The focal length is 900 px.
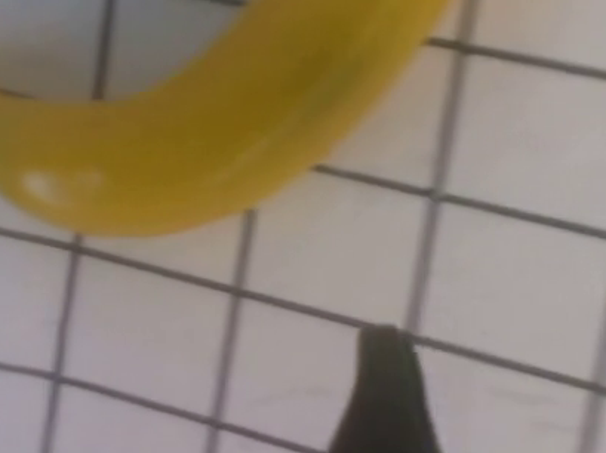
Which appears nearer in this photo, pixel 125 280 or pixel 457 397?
pixel 457 397

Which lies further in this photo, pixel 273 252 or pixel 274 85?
pixel 273 252

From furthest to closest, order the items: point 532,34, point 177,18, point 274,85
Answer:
point 177,18
point 532,34
point 274,85

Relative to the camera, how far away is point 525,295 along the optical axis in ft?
0.804

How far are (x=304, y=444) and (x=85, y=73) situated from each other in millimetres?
130

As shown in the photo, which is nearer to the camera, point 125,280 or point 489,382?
point 489,382

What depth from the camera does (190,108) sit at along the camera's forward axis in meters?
0.224

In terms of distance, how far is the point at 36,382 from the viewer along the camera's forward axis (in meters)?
0.281

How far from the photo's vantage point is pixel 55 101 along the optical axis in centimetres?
27.2

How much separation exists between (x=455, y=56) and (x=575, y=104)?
0.034 metres

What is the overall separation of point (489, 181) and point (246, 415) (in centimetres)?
9.8

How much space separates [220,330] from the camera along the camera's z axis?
26.6 centimetres

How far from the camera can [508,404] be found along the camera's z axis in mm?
247

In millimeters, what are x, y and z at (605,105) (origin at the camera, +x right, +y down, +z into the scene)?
(79, -32, 239)

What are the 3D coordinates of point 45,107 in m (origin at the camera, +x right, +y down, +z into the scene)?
(-0.069, -0.032, 0.241)

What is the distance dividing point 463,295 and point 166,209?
8.5 centimetres

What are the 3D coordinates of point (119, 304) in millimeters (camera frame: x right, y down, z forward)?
(-56, 24, 273)

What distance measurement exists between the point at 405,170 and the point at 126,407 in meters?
0.111

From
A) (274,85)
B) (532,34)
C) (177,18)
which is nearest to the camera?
(274,85)

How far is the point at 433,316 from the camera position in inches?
9.88

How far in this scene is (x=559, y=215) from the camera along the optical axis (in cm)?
24.2

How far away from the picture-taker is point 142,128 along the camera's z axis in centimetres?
22.6

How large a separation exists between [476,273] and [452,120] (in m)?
0.042
